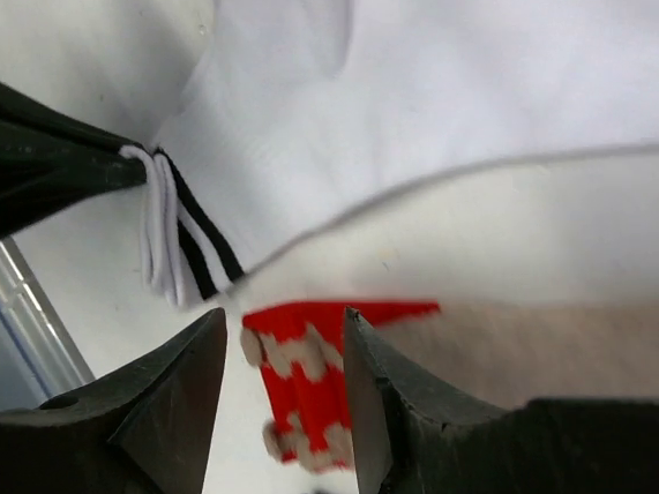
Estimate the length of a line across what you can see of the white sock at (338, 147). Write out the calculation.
True size ~ 18.2 cm
Endpoints: (159, 147), (631, 147)
Apparent size = 631 - 159 = 472 px
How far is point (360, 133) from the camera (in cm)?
16.0
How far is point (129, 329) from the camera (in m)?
0.285
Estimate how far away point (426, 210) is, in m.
0.156
